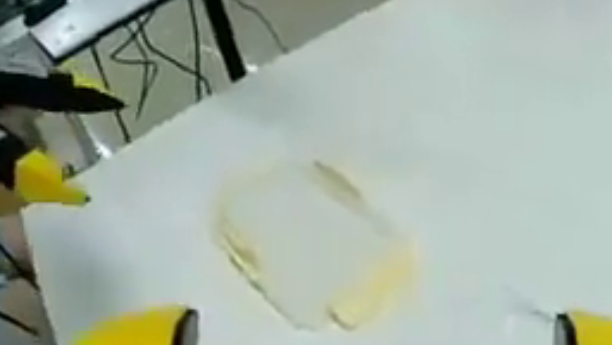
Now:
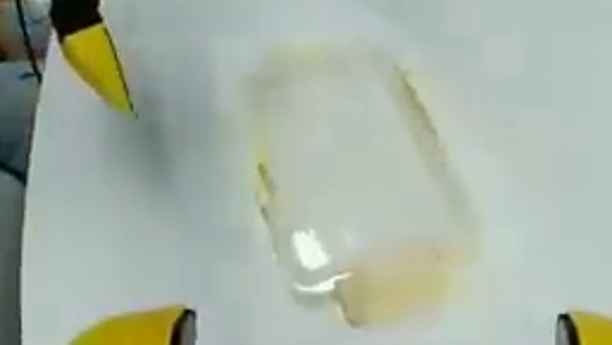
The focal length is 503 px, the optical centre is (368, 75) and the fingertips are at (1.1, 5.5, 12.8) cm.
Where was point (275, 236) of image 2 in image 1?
[268, 296]
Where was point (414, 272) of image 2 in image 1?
[373, 281]
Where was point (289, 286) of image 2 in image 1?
[290, 322]
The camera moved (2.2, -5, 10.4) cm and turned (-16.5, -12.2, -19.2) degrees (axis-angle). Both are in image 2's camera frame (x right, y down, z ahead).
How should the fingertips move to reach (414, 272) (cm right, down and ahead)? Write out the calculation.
In image 1: (373, 281)
Lens distortion: large, but it mostly cancels out here
With the camera's turn undone = (373, 281) rotated by (16.5, 12.2, 19.2) degrees = (435, 138)
Shift in y = 138 - 272 = -134 px
Pixels from centre = 138 - 75 = 63 px
Depth = (focal length * move down - pixels from centre * move ahead) / shift = (503 * (-5) - 63 * 10.4) / (-134) = (-2515 - 655.2) / (-134) = -3170.2 / (-134) = 23.7 cm
Right of the camera ~ 2.3 cm
Down from the camera ~ 9.9 cm
Offset = (right, down, depth) - fingertips = (2.3, 9.9, 23.7) - (1.1, 5.5, 12.8) = (1.2, 4.4, 10.9) cm
Between the fingers? no
